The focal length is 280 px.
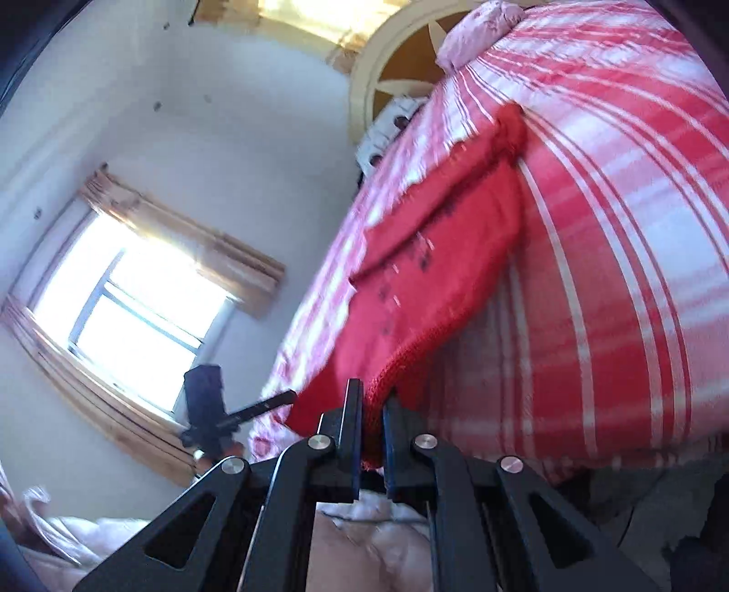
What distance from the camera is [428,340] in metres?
0.120

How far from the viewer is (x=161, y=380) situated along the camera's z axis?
1.424 meters

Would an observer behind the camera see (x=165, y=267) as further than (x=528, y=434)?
Yes

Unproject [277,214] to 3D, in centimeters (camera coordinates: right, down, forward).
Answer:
(-70.5, -77.8, 201.3)

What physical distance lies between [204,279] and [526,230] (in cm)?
195.3

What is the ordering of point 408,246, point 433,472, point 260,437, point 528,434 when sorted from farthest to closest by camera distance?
point 260,437 → point 408,246 → point 528,434 → point 433,472

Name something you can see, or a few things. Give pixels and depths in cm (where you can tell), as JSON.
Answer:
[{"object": "sweater", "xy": [433, 283], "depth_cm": 27.6}, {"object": "round wooden headboard", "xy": [401, 59]}]

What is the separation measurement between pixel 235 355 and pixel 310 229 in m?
1.105

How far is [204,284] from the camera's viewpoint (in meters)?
1.683

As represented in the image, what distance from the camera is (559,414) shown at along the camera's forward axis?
0.121 meters

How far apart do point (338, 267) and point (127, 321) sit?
1.645 metres

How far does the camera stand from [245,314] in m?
1.750

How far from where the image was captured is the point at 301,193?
216.5 centimetres

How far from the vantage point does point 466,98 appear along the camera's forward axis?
58.5 centimetres

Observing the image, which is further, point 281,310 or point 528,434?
point 281,310

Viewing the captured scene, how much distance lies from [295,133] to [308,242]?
0.969 meters

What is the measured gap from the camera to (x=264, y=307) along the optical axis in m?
1.761

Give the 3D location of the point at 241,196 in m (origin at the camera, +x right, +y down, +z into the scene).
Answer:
(-0.991, -0.925, 1.911)
